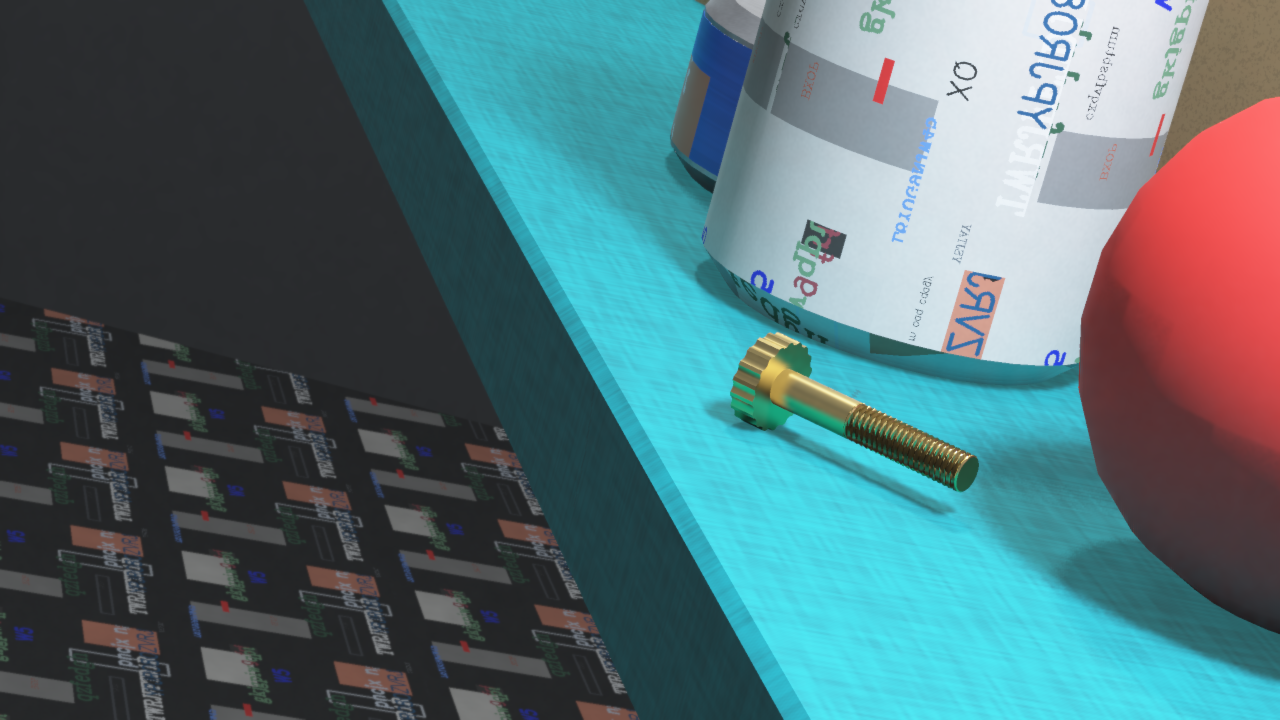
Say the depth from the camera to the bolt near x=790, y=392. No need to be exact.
522 millimetres
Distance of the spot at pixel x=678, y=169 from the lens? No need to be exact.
682 millimetres
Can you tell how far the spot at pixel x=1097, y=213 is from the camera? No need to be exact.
579 millimetres
